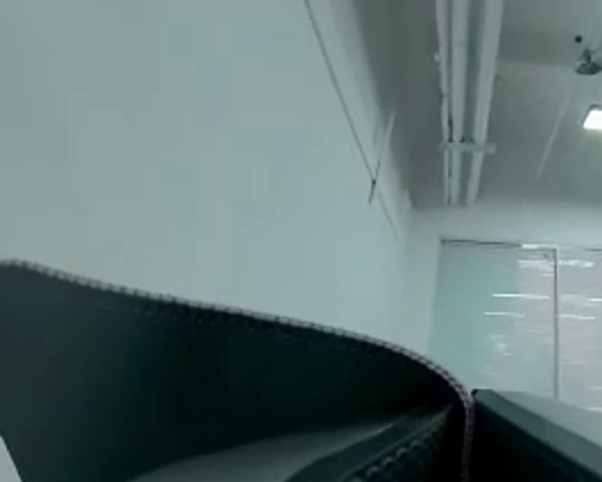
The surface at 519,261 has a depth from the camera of 260 cm.
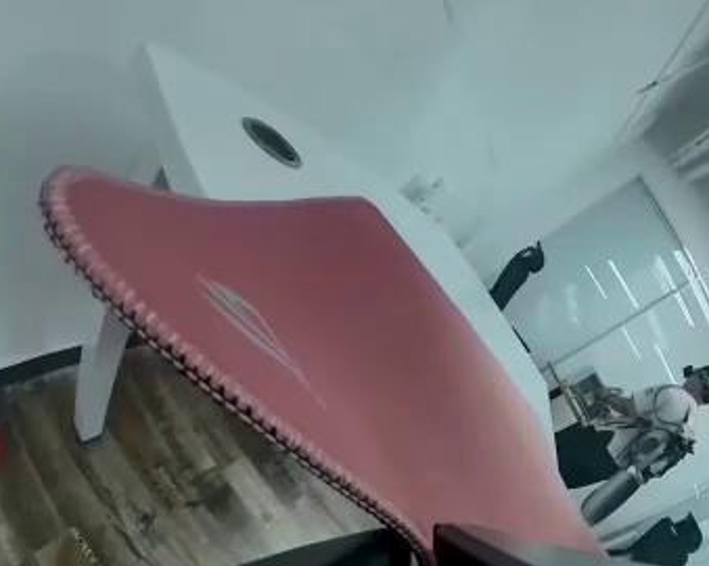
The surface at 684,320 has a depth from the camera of 203 cm.
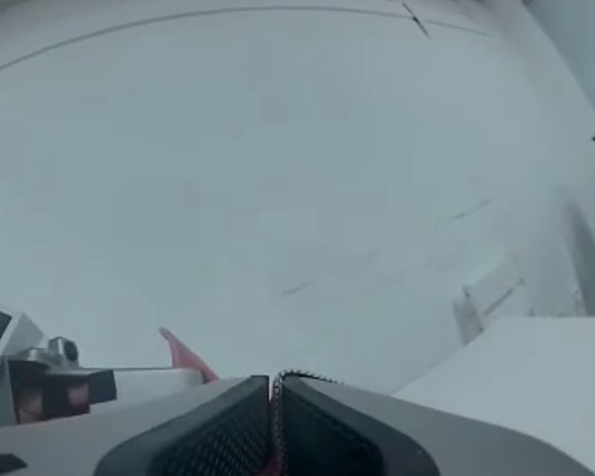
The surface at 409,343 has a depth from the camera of 78 cm.
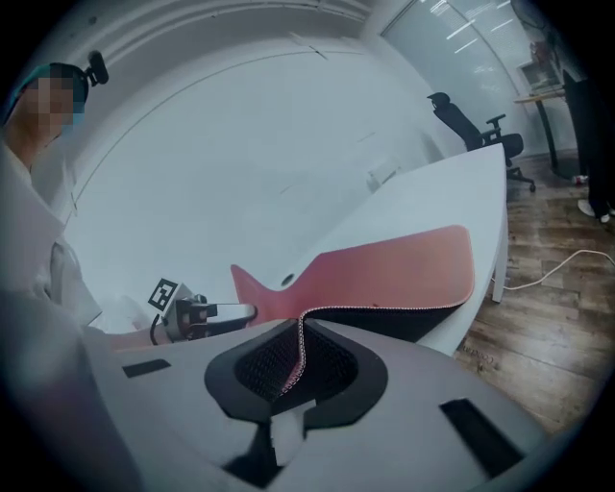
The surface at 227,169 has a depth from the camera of 65 cm.
